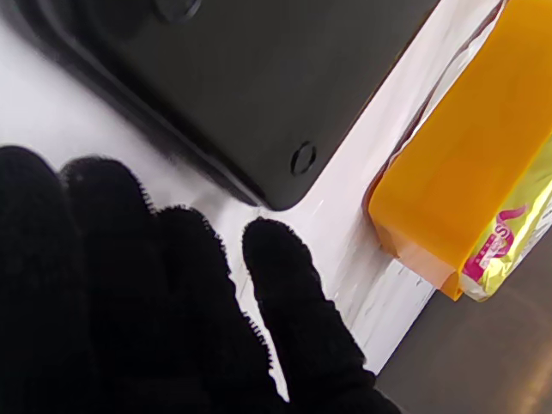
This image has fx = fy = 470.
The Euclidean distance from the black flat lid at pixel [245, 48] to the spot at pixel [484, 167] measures 0.17 m.
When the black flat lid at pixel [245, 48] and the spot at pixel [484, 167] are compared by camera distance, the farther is the spot at pixel [484, 167].
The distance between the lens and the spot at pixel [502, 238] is 0.24 m.
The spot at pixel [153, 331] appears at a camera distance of 0.08 m.
